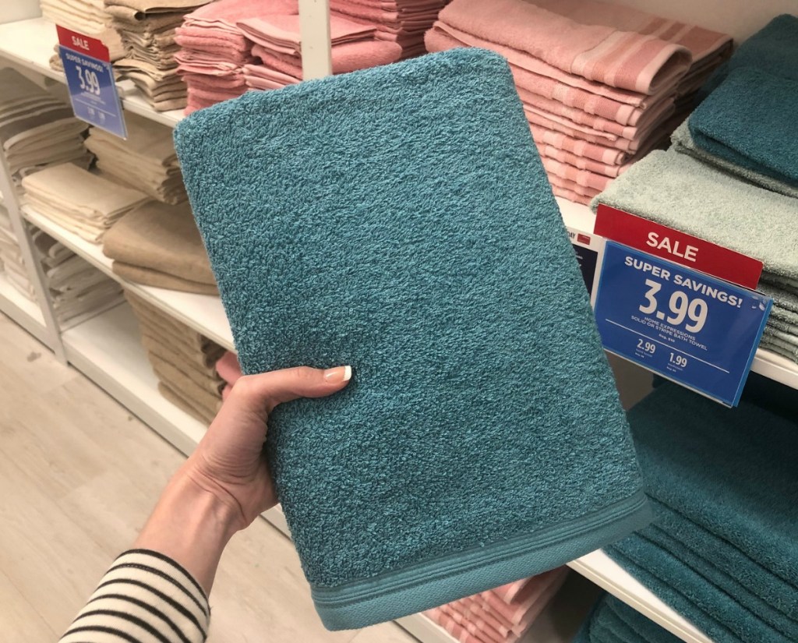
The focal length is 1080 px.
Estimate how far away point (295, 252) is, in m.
0.860
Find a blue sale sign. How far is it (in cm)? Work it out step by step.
Position in the image: (679, 320)
Endpoints: (600, 277), (752, 361)
Apparent span = sqrt((752 - 600)**2 + (361 - 277)**2) = 174 px
True span ~ 15.7 cm
Distance from the camera = focal length * true span / apparent span = 1080 * 15.7 / 174 = 97.4 cm
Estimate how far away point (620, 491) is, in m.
0.910
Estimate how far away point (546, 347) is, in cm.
88.3
